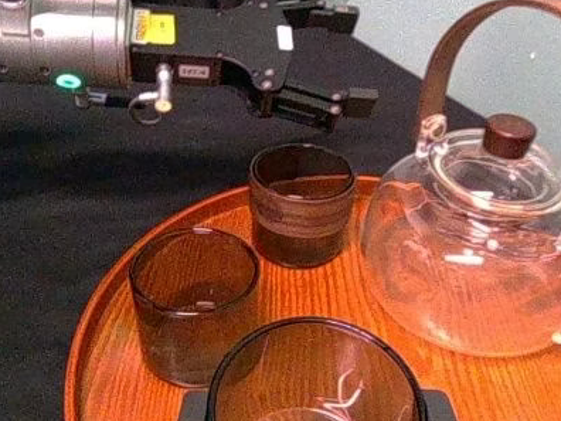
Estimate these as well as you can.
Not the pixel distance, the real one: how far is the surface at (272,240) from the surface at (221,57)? 11.9 centimeters
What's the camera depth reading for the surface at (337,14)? 39.1 centimeters
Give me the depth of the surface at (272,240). 36.9 centimeters
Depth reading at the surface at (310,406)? 20.3 centimeters
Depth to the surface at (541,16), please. 51.3 centimeters
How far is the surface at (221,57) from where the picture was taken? 34.1 centimeters
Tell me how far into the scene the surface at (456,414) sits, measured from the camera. 28.7 centimeters
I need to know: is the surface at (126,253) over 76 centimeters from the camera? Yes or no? no
